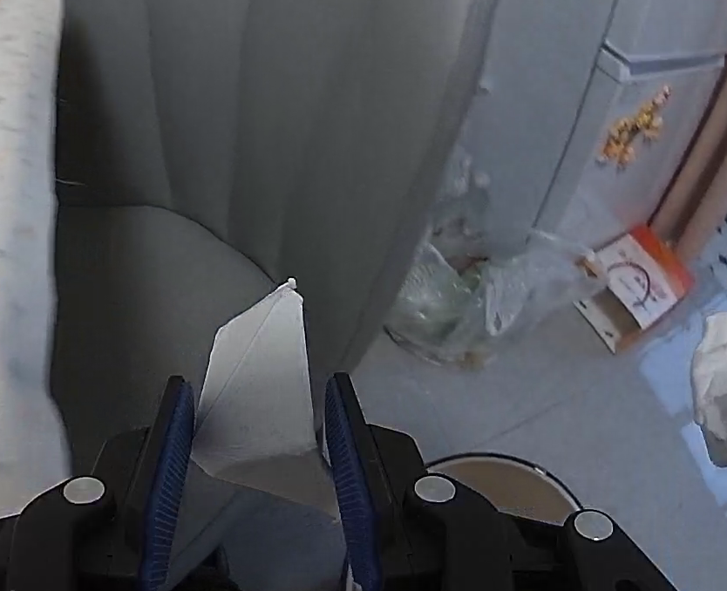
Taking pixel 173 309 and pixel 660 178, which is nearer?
pixel 173 309

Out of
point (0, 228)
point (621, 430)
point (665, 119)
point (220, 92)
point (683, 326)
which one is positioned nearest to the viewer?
point (0, 228)

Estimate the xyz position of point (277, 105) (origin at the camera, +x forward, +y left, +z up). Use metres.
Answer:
(0.425, 0.068, 0.158)

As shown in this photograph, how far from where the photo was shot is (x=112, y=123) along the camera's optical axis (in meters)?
0.513

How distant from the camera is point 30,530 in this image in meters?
0.059

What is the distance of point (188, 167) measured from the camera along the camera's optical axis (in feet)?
1.761

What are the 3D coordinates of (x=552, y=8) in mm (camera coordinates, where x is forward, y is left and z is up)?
(750, -330, 451)

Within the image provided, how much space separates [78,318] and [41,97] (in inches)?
11.34

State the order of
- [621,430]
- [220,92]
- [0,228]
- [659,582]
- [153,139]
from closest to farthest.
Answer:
[659,582] < [0,228] < [220,92] < [153,139] < [621,430]

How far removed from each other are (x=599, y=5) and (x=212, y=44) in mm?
593

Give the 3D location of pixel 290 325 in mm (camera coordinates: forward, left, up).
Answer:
(124, 17, -7)

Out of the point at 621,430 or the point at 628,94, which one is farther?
the point at 621,430

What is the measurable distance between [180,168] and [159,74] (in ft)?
0.353

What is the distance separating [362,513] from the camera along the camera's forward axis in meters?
0.081

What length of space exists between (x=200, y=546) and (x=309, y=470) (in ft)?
1.120

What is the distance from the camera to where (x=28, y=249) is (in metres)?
0.180

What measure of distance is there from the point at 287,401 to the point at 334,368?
311 mm

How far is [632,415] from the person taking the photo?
3.296 ft

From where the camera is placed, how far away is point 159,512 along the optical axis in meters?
0.076

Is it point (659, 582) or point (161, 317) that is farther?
point (161, 317)

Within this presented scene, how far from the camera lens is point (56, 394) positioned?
1.399 ft

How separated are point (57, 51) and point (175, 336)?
0.284m

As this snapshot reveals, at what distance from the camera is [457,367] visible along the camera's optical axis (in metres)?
1.022
